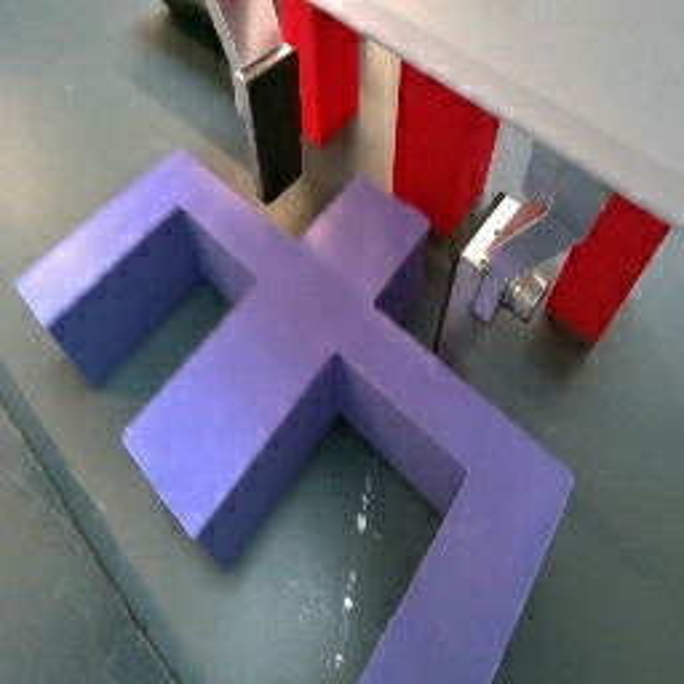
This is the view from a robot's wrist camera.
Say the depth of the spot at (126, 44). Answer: Approx. 25.6cm.
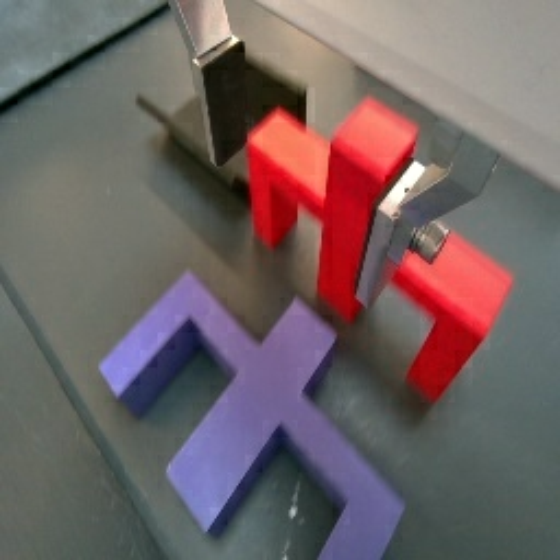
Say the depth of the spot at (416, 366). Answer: Approx. 20.2cm.
